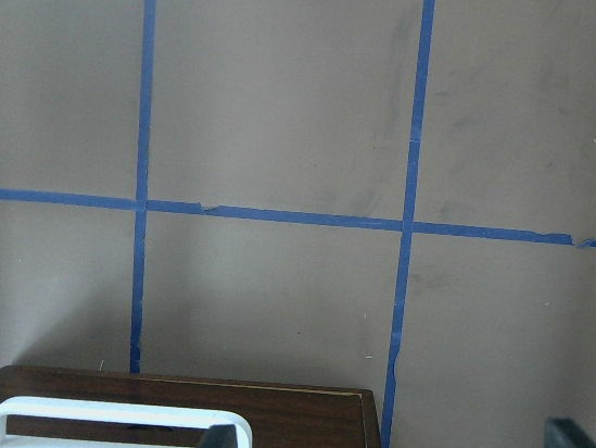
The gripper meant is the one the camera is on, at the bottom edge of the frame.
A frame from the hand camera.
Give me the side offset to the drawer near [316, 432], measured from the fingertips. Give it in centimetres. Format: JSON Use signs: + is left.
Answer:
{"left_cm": 3.9}
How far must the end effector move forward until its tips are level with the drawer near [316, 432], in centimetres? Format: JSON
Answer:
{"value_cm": 22.4}
